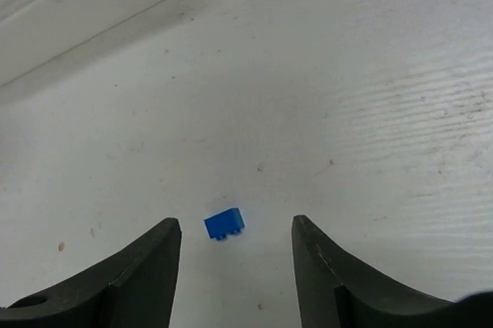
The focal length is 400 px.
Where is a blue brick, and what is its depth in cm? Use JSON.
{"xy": [226, 223], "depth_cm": 18.3}
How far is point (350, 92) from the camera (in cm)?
17.2
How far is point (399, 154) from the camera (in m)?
0.16
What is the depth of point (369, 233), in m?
0.17
